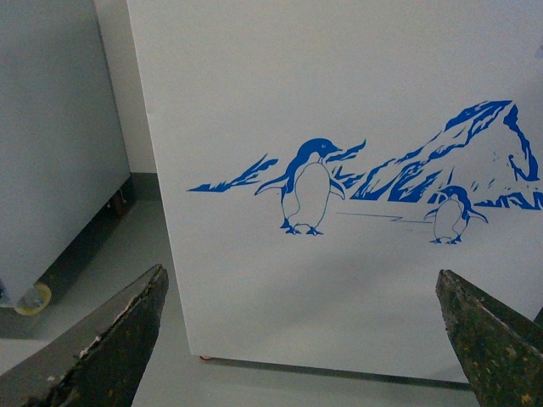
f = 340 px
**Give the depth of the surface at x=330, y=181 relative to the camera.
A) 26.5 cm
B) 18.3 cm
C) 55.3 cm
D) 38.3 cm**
D) 38.3 cm

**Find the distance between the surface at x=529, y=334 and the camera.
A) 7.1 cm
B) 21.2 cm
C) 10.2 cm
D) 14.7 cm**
A) 7.1 cm

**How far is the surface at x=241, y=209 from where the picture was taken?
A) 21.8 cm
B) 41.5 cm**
B) 41.5 cm

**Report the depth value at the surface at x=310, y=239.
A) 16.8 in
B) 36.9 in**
A) 16.8 in

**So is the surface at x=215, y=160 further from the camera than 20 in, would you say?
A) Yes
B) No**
B) No

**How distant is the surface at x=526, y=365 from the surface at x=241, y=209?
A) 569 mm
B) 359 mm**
B) 359 mm

